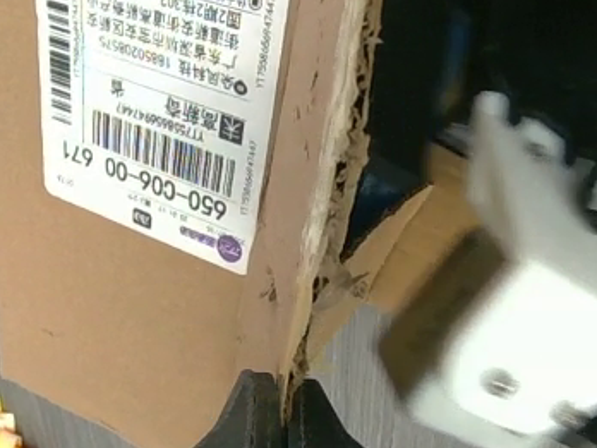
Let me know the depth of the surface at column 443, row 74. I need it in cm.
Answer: roughly 15.9 centimetres
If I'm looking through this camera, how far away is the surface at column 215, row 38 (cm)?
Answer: roughly 13.8 centimetres
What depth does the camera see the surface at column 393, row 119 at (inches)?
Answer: roughly 6.3 inches
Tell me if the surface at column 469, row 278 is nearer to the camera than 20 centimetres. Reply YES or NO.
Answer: YES
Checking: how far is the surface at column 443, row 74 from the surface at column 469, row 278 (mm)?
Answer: roughly 50 millimetres
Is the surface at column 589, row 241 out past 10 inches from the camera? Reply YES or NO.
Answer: NO
